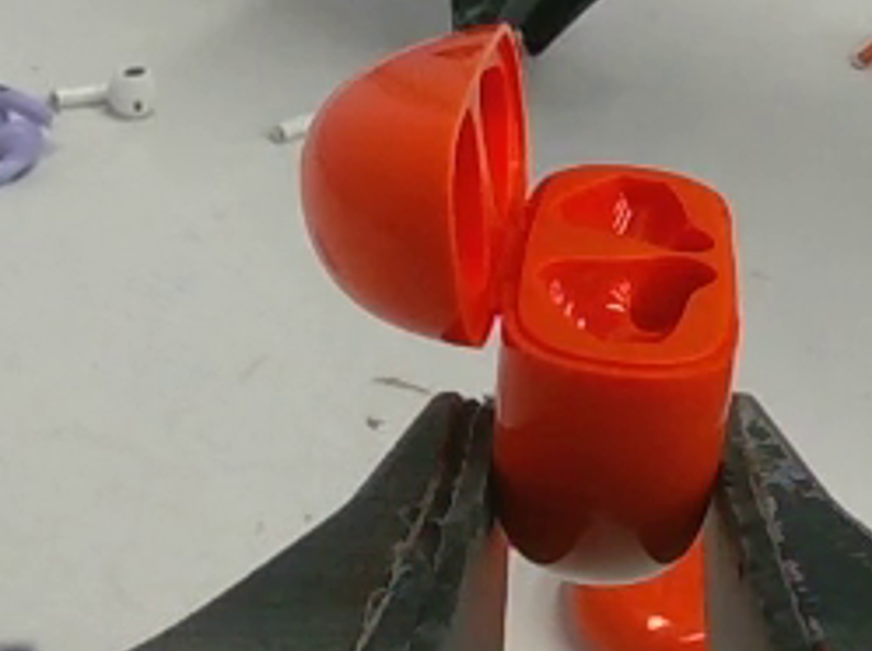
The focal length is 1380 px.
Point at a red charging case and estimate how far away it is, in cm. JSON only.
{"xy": [611, 267], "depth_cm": 12.5}
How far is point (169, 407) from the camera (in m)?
0.35
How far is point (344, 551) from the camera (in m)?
0.10
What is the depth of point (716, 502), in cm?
12.2
